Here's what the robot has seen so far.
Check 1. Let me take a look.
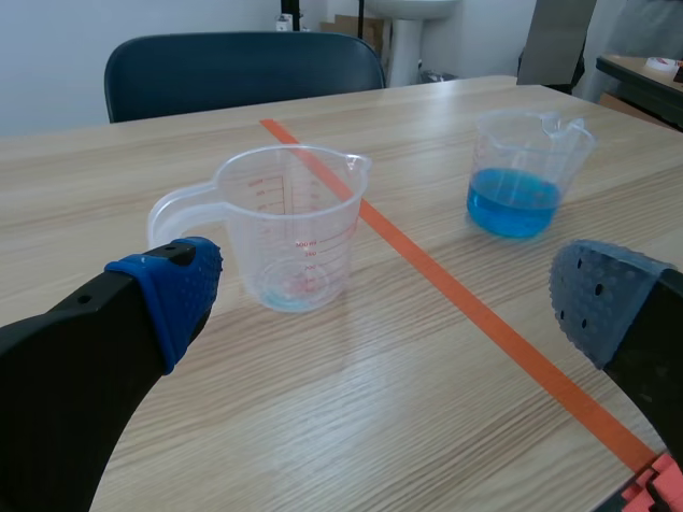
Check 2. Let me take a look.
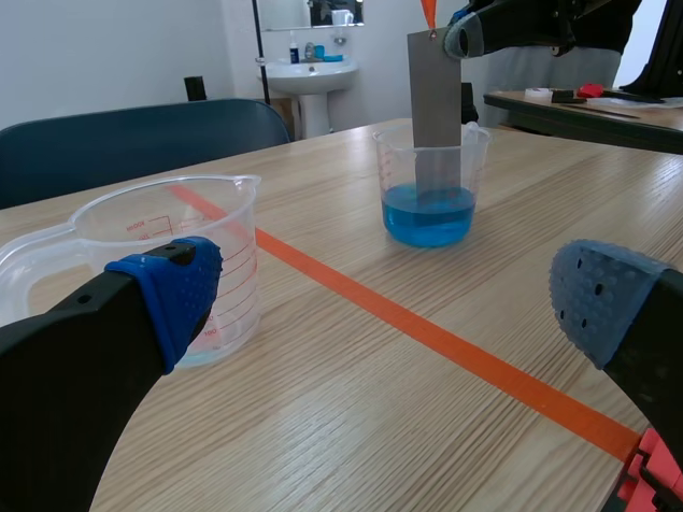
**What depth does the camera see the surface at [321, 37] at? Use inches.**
99.0

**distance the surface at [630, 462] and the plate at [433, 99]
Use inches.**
10.3

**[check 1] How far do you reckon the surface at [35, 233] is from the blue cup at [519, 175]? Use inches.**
15.4

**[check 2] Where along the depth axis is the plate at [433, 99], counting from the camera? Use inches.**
12.8

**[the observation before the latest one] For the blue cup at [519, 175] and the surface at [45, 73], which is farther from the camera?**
surface at [45, 73]

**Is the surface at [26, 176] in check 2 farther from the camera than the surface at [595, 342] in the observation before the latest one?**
yes

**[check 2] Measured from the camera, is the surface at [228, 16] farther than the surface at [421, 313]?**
yes

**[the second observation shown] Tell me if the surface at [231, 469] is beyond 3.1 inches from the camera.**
yes

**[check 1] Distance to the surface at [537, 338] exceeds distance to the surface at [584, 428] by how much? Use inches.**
2.1

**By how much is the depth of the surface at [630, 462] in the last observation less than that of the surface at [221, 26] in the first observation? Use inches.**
70.1

